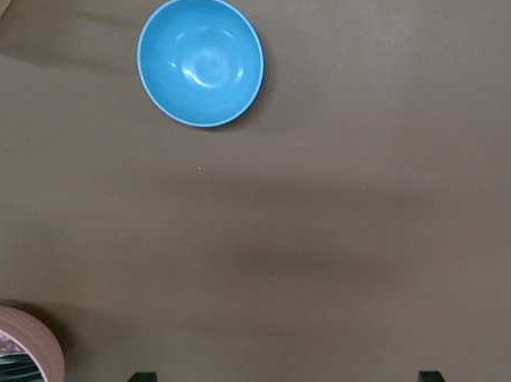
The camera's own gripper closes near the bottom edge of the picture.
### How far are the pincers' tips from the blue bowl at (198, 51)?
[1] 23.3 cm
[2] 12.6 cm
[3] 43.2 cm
[3]

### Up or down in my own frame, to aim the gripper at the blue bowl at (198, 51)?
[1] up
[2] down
[1]

